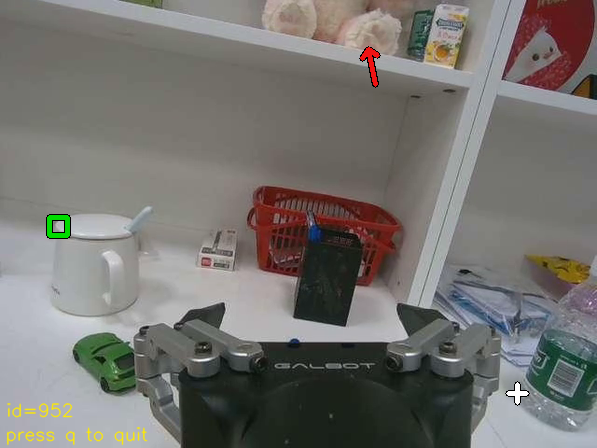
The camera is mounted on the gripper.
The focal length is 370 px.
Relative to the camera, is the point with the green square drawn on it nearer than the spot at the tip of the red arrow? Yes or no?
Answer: yes
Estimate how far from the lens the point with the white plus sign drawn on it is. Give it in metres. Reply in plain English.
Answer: The distance between the camera and the point with the white plus sign drawn on it comes out to 0.398 m.
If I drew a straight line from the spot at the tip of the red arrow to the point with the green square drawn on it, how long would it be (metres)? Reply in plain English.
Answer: The segment joining the spot at the tip of the red arrow and the point with the green square drawn on it has a length of 0.418 m.
